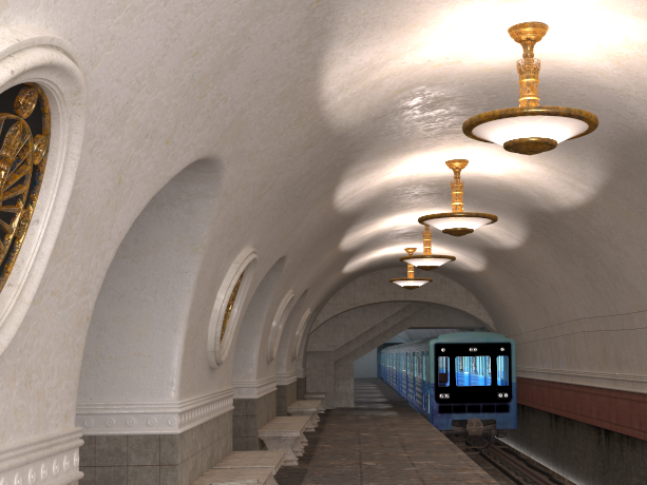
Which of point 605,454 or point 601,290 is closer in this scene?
point 601,290

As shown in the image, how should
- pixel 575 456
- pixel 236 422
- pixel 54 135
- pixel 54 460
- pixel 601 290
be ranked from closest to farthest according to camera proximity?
pixel 54 135 → pixel 54 460 → pixel 236 422 → pixel 601 290 → pixel 575 456

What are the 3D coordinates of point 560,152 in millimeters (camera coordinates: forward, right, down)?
(10489, 2685, -1023)

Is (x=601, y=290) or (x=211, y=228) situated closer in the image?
(x=211, y=228)

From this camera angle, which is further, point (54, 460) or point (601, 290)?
point (601, 290)

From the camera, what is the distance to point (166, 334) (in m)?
7.47

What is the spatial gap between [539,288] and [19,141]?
15.7 m

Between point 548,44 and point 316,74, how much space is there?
6.85 ft

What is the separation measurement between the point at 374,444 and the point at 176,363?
9.37 metres

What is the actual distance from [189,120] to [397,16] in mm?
1809

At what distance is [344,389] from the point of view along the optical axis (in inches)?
1109

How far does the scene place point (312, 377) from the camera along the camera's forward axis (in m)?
27.4

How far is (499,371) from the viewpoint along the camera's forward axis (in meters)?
22.7

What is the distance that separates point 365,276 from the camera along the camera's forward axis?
1027 inches

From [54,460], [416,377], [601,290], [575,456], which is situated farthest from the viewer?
[416,377]

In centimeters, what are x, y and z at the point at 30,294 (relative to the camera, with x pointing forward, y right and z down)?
(364, -110, 20)

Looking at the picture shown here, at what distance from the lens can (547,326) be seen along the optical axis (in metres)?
19.1

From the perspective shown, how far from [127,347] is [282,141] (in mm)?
2025

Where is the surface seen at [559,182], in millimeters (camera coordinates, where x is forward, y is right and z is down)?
(11725, 2993, -759)

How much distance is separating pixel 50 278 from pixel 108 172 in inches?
23.1

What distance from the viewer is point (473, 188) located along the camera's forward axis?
13.6 m

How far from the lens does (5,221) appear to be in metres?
3.72

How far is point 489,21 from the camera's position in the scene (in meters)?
6.83
